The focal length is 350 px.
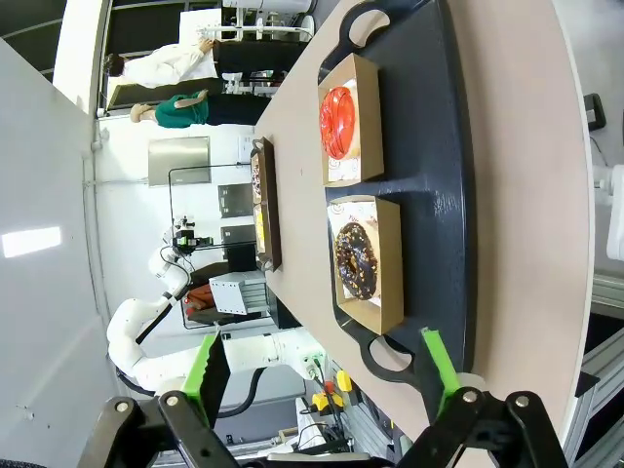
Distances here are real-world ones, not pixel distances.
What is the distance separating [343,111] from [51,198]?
3.501 m

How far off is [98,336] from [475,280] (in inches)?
177.77

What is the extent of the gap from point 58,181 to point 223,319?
254.5 cm

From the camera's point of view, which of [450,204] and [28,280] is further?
[28,280]

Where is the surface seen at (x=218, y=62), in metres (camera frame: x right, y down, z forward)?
(-0.647, -1.235, 2.157)

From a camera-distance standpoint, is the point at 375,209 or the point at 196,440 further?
the point at 375,209

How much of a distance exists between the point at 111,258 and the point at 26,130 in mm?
2202

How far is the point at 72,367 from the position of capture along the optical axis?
279.7cm

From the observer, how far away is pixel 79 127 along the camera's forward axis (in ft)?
11.171

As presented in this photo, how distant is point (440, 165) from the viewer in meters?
0.291

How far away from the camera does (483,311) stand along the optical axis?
10.23 inches

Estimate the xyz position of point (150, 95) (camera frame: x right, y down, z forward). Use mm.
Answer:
(-2198, -1997, 4152)

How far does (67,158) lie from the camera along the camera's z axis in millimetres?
3126

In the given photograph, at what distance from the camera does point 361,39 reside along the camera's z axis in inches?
15.10

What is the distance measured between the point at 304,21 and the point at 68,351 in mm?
3974

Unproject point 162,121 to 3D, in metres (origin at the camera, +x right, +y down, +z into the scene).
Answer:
(-1.251, -1.006, 2.637)

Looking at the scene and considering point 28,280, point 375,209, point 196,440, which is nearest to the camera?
point 196,440

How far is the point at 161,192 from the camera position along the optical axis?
4.201 m

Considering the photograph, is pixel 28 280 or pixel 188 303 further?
pixel 188 303

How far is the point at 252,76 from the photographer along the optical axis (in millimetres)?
2998

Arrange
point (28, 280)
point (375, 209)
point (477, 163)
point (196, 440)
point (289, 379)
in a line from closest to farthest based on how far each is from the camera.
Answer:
point (196, 440)
point (477, 163)
point (375, 209)
point (28, 280)
point (289, 379)

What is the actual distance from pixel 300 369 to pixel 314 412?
0.588 ft

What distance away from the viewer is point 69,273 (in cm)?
307.9
